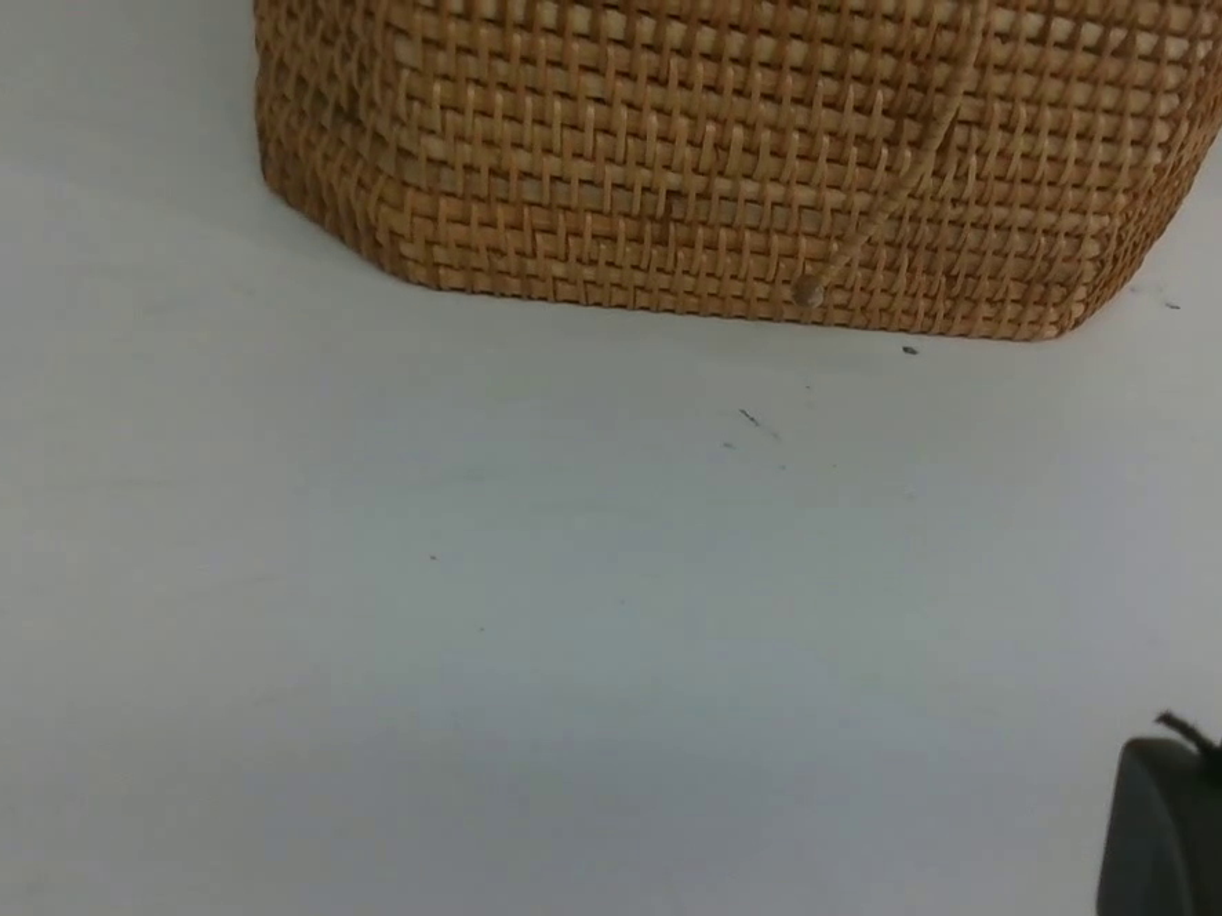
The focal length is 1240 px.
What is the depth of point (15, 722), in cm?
21.0
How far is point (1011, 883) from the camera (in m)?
0.24
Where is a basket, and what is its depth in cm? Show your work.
Position in the image: (862, 163)
Edges: (262, 169), (1197, 169)
Size in the image = 1197 - 262 = 935 px
Physical size ≈ 24.9 cm
Depth = focal length · physical size / size in the image = 1240 · 24.9 / 935 = 33.0 cm
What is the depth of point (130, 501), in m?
0.25
